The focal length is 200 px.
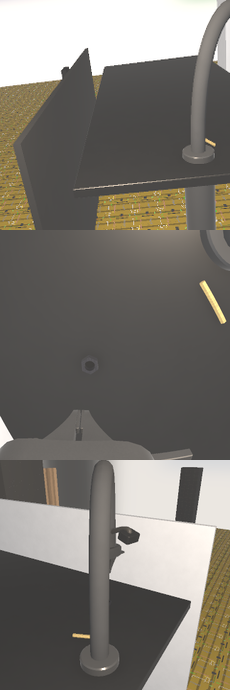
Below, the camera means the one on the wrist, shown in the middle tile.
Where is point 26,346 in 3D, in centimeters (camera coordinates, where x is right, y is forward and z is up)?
(-11.2, 23.3, -0.2)

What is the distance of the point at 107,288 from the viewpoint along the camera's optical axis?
0.224 metres

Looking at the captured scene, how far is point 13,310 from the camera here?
0.220 m

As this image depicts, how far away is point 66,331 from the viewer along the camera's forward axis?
233mm

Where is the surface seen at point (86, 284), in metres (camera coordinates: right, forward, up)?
(-0.033, 0.221, 0.070)

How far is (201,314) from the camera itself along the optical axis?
0.792 feet

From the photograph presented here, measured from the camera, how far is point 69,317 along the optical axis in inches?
9.02

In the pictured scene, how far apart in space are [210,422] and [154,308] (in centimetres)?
21.5

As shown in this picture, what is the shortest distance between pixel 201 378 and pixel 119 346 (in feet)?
0.429

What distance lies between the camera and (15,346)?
0.232 m

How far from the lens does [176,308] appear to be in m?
0.237

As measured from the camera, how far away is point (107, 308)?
0.755 ft

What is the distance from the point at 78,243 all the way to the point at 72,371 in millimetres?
158

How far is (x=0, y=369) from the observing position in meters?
0.238

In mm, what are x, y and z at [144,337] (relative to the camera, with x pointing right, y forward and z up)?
(37, 243, 10)
